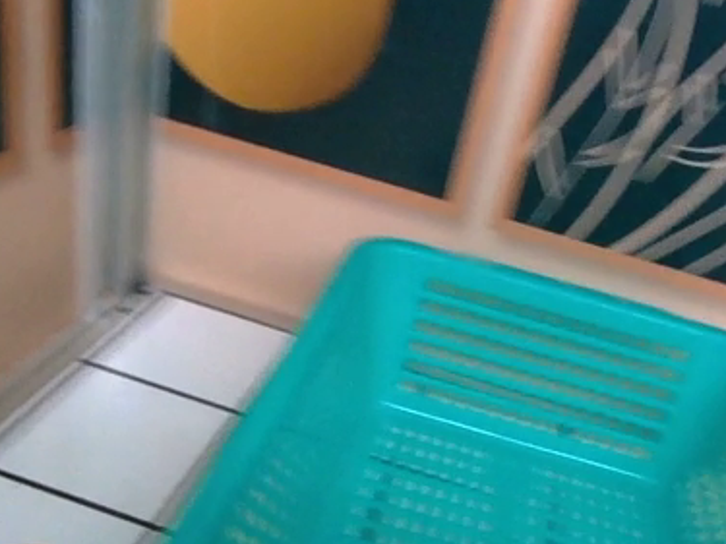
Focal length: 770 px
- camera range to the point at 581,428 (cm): 47
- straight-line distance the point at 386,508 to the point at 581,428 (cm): 14
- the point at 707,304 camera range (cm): 51
